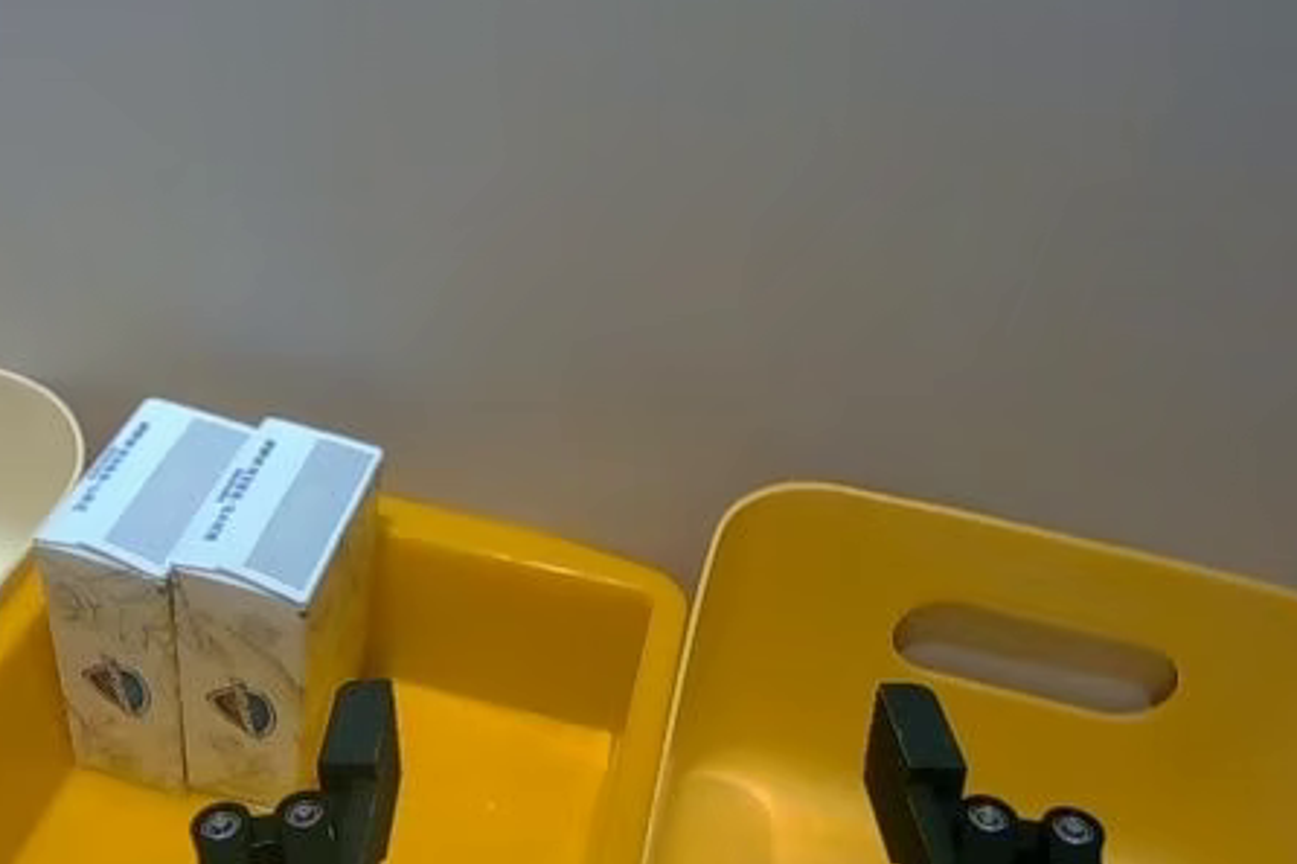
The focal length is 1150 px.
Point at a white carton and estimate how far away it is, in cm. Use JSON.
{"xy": [106, 542], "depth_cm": 27.9}
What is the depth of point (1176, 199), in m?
0.244
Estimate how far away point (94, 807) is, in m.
0.334
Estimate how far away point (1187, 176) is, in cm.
24.0
